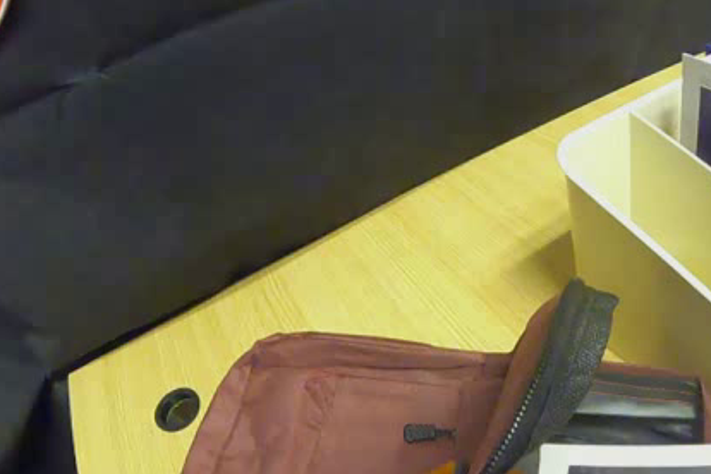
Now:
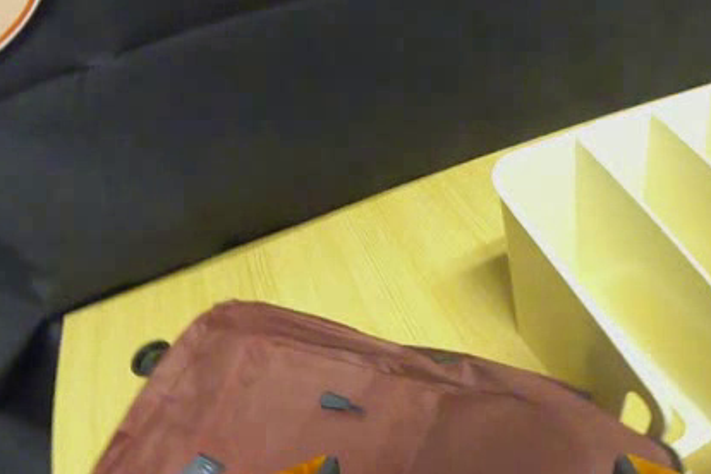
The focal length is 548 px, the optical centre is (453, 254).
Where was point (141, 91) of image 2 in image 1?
[132, 108]
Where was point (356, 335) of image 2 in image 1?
[431, 351]
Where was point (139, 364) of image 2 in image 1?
[165, 418]
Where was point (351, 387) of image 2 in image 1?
[435, 411]
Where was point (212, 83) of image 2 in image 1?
[211, 91]
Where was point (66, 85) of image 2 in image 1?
[43, 108]
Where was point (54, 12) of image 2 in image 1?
[22, 26]
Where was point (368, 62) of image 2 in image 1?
[379, 56]
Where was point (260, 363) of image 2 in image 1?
[324, 400]
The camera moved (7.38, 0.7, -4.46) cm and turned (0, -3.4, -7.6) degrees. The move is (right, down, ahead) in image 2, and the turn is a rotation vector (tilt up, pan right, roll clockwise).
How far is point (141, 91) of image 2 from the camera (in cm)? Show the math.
Same point in image 1: (132, 108)
Lens distortion: too large to triangulate
Depth: about 43.1 cm
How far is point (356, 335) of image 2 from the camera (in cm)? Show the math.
Same point in image 1: (431, 351)
Lens distortion: too large to triangulate
Depth: about 43.9 cm
